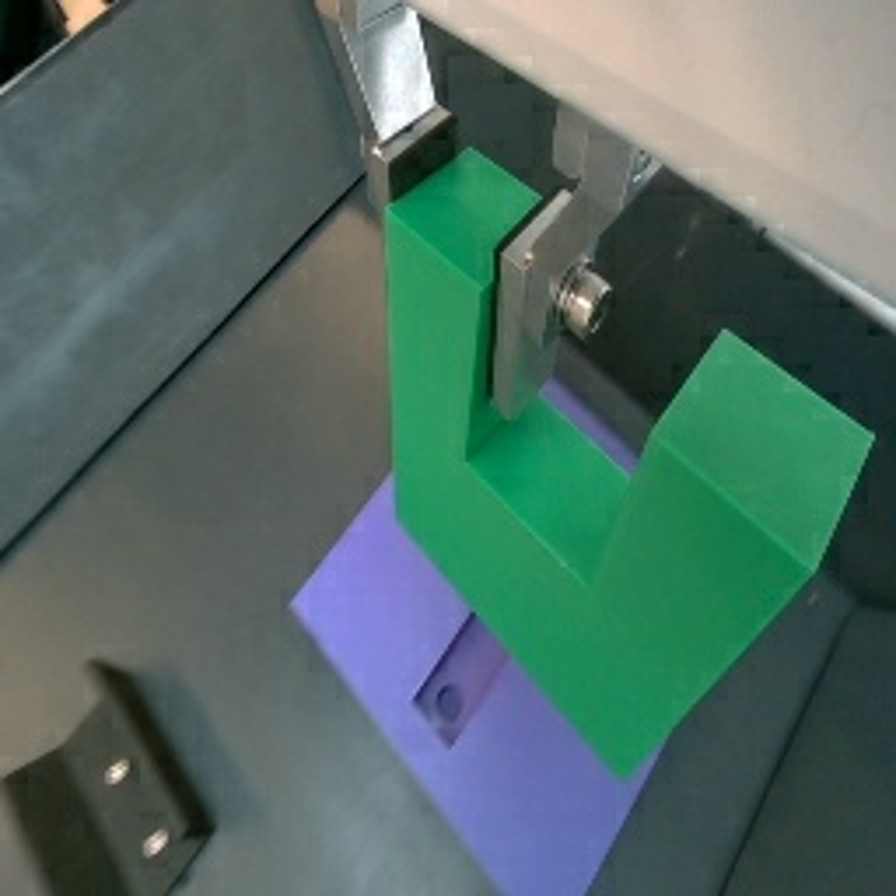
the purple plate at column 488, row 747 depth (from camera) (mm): 344
